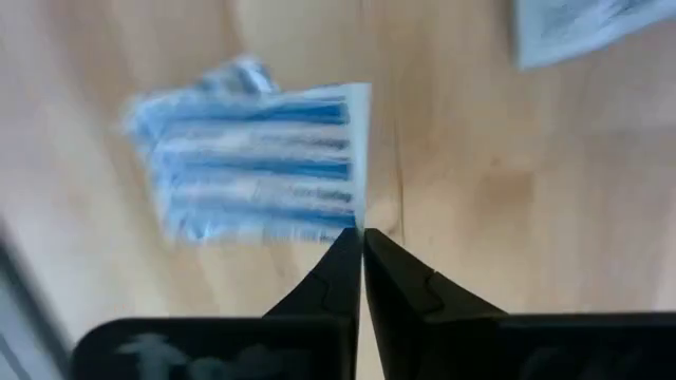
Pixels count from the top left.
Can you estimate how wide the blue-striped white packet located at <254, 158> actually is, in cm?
8.7

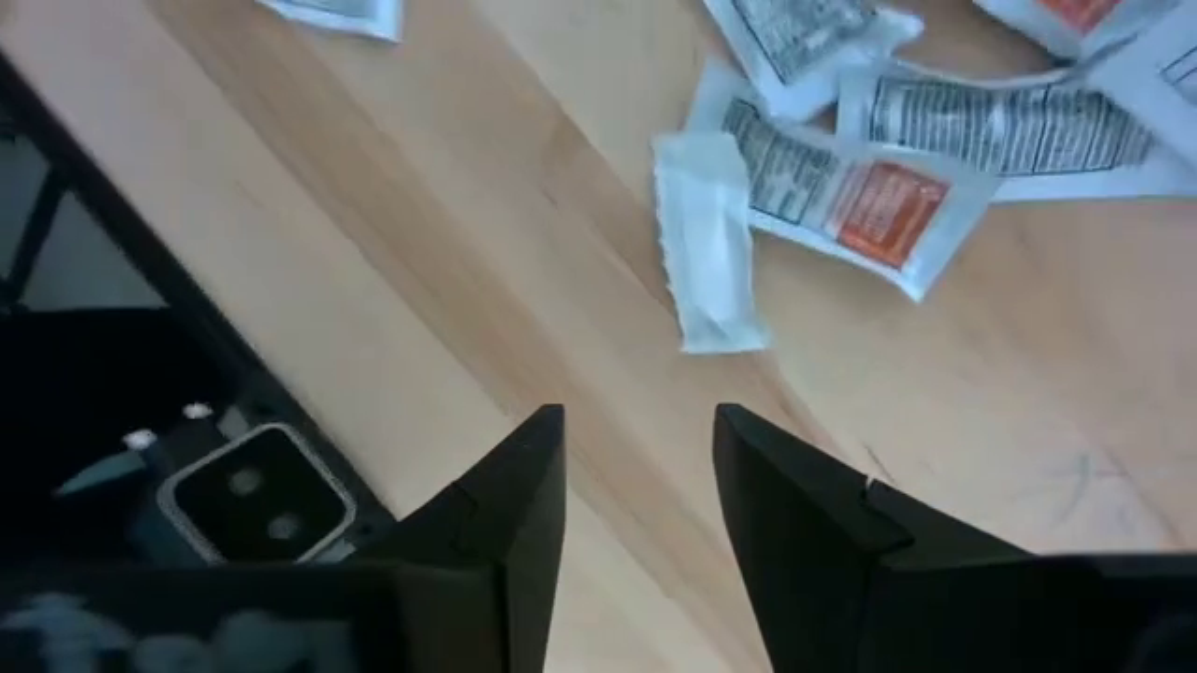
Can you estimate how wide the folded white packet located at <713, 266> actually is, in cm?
2.2

